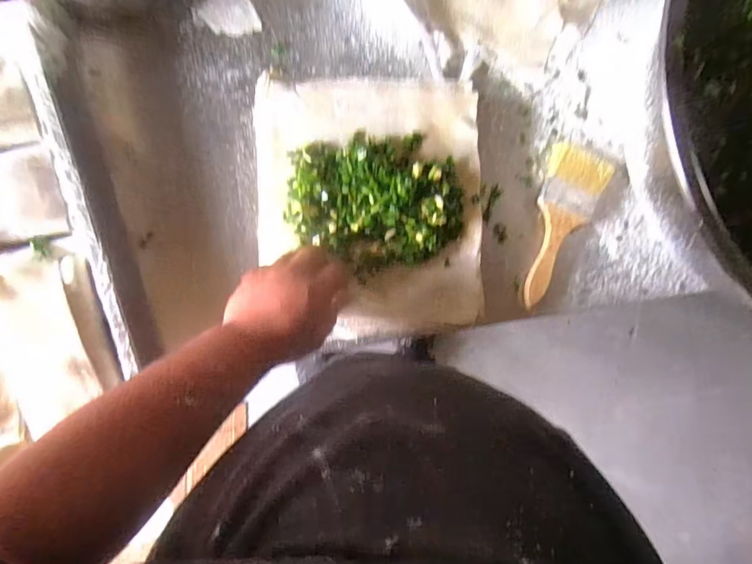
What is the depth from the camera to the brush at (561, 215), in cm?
56.4
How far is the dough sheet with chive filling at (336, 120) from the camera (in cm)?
51.0
